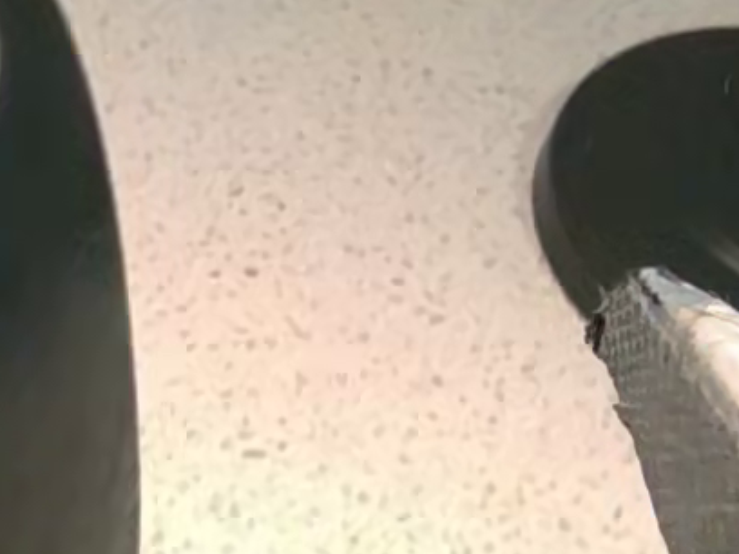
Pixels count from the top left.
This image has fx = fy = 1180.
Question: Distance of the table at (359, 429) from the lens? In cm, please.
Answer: It's 30 cm away.

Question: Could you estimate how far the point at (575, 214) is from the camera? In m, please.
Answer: About 0.35 m.

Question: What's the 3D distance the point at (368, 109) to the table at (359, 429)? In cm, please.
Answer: About 12 cm, straight-line.

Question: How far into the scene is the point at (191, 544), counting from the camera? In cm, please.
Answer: Roughly 27 cm.

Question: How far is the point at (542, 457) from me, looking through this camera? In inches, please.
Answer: I'd say 12 in.

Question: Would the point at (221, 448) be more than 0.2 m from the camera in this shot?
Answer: Yep

